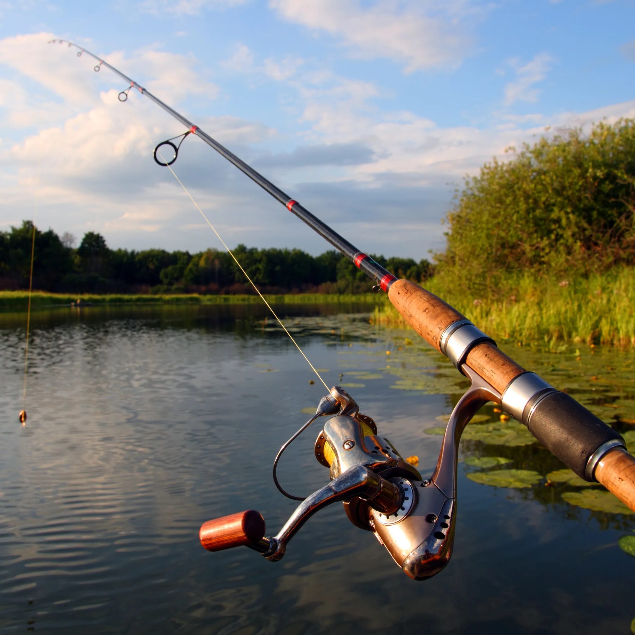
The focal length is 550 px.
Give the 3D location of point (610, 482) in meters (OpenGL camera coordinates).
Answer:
(0.48, -0.27, -0.91)

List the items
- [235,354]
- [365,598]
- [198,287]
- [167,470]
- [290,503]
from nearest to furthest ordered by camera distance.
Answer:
1. [365,598]
2. [290,503]
3. [167,470]
4. [235,354]
5. [198,287]

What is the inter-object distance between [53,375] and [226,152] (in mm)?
5598

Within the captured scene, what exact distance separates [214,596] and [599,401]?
371 centimetres

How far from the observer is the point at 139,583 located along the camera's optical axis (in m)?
2.15

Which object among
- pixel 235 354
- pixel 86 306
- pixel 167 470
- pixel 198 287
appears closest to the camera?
pixel 167 470

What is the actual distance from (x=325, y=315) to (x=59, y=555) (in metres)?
18.9

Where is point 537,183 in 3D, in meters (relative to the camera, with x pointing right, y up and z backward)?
(4.38, 2.66, -11.02)

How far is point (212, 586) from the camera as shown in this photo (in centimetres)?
212

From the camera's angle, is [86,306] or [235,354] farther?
[86,306]

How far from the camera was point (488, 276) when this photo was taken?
466 inches

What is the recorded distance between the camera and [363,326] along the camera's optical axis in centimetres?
1444

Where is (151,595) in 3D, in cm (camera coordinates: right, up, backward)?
(-62, -104, -207)

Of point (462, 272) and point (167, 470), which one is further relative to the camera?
point (462, 272)

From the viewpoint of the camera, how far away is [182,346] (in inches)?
392

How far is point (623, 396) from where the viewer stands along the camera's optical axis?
15.5 ft

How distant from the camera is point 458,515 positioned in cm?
267

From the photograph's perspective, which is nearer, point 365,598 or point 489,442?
point 365,598

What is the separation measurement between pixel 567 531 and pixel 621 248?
9.17 m

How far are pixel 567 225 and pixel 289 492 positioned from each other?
940 cm

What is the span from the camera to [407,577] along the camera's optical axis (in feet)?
7.17

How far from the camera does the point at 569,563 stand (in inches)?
87.2

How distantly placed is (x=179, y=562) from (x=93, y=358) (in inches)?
270
